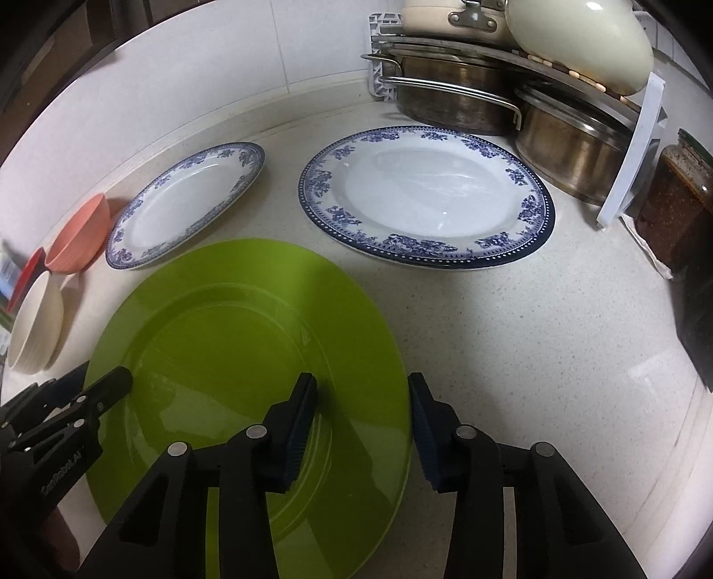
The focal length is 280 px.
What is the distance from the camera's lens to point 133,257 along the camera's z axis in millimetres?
192

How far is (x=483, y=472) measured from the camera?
5.7 cm

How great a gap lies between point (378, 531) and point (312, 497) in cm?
3.1

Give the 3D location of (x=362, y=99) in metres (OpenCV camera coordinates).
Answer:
(0.002, -0.336, 0.353)

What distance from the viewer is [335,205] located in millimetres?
190

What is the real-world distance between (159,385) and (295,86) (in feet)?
1.357

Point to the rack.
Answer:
(631, 152)

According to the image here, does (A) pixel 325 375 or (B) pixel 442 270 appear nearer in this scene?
(A) pixel 325 375

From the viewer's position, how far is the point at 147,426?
0.374 ft

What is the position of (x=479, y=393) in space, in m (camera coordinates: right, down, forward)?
(0.057, 0.042, 0.118)

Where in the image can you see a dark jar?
(673,200)

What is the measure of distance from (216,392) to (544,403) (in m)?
0.171

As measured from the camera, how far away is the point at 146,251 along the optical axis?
196 millimetres

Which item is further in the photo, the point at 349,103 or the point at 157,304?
the point at 349,103

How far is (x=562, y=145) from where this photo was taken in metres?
0.174

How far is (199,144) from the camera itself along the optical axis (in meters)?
0.289

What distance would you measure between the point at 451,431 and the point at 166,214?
12.49 inches

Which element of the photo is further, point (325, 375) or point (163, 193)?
point (163, 193)

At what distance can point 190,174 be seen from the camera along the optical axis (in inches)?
10.80
